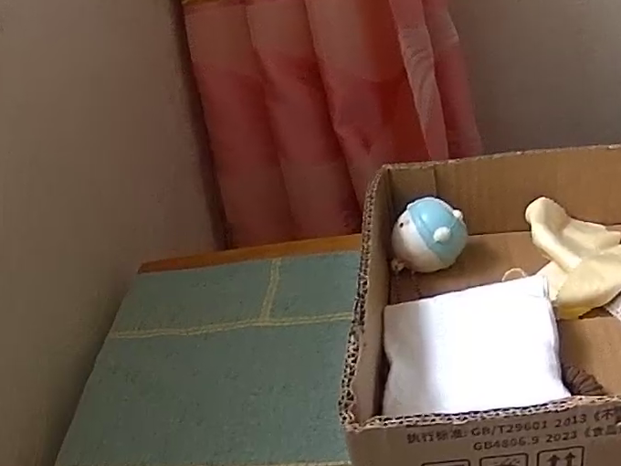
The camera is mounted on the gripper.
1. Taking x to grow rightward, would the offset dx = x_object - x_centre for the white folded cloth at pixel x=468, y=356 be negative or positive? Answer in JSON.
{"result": "positive"}
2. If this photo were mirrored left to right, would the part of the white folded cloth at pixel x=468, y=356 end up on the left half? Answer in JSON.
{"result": "yes"}
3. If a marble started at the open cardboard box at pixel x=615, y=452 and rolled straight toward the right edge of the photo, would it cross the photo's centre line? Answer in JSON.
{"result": "no"}
